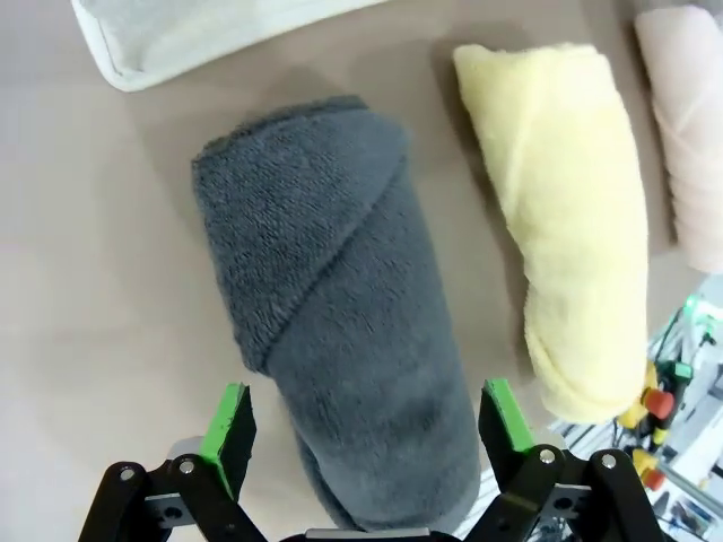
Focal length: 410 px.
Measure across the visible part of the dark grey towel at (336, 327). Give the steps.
Actual size: about 8.2 cm
Opposite edges: (241, 352), (445, 300)
Size in pixels = sqrt((445 - 241)^2 + (352 - 300)^2) = 211 px
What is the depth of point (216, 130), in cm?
17.4
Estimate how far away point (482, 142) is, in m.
0.193
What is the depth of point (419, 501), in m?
0.169
